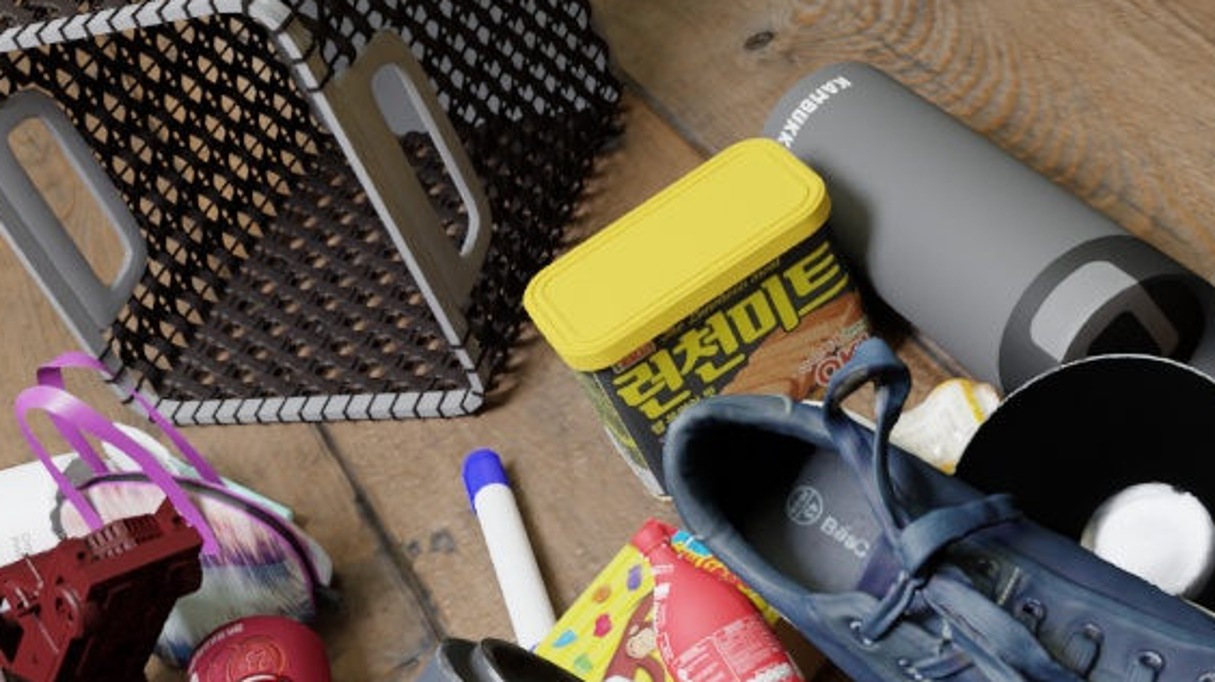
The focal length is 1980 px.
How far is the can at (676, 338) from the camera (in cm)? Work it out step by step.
Endpoints: (562, 361), (827, 187)
Real span ~ 14.0 cm
Apparent span = sqrt((827 - 562)**2 + (361 - 187)**2) = 317 px
Distance = focal length * real span / apparent span = 1980 * 14.0 / 317 = 87.4 cm
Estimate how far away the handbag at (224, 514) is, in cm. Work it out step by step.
Endpoints: (37, 374), (313, 622)
Real span ~ 17.0 cm
Apparent span = sqrt((313 - 37)**2 + (622 - 374)**2) = 371 px
Distance = focal length * real span / apparent span = 1980 * 17.0 / 371 = 90.7 cm
